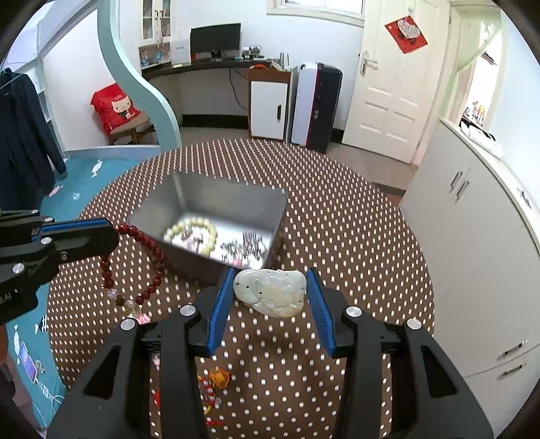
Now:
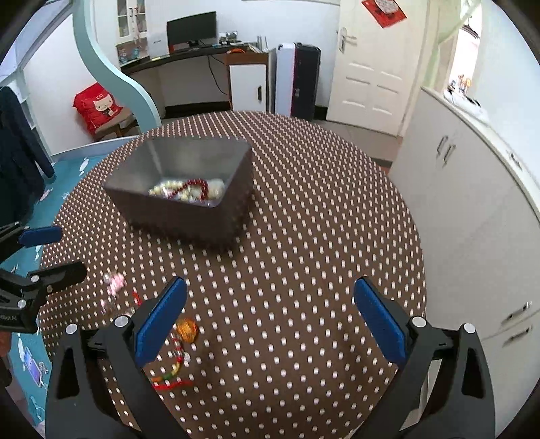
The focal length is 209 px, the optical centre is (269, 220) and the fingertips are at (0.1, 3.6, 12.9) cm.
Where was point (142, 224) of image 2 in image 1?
[169, 266]
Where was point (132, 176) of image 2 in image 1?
[158, 209]
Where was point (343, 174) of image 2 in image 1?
[361, 215]
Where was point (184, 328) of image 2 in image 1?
[217, 377]
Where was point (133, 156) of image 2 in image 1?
[158, 190]
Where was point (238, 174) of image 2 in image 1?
[277, 231]
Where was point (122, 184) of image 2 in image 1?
[146, 221]
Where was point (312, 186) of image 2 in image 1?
[329, 233]
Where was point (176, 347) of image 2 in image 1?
[209, 392]
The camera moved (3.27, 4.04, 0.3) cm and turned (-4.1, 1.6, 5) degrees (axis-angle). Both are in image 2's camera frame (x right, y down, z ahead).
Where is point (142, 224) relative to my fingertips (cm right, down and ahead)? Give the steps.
In image 1: (169, 266)
Lens distortion: too large to triangulate
Depth ≈ 20.3 cm
Right of the camera ≈ -14.3 cm
Down from the camera ≈ 0.5 cm
Offset = (right, down, depth) − fingertips = (-14.3, 0.5, 20.3) − (0.1, 3.6, 12.9) = (-14.4, -3.1, 7.4) cm
Between the fingers? no
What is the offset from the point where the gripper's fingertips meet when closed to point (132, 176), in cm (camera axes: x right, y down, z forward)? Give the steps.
In image 1: (158, 209)
Lens distortion: too large to triangulate
Depth ≈ 21.3 cm
Right of the camera ≈ -16.9 cm
Down from the camera ≈ -5.5 cm
Offset = (right, down, depth) − fingertips = (-16.9, -5.5, 21.3) − (0.1, 3.6, 12.9) = (-17.0, -9.1, 8.4) cm
Between the fingers? no
